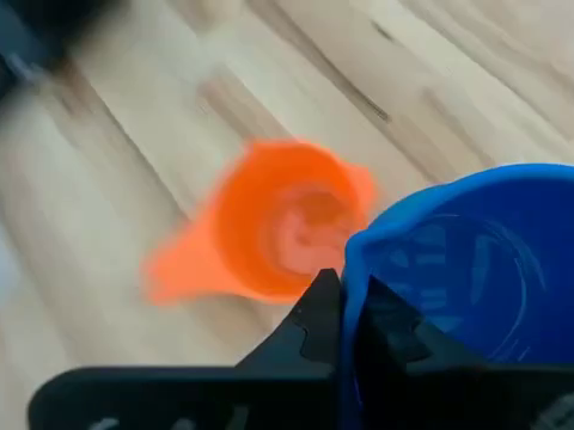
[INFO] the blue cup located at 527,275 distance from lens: 4.5in
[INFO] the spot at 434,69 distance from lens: 9.5in
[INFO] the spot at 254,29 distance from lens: 11.5in
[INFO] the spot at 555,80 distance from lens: 8.5in
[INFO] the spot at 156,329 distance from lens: 10.9in
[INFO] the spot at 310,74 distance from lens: 10.6in
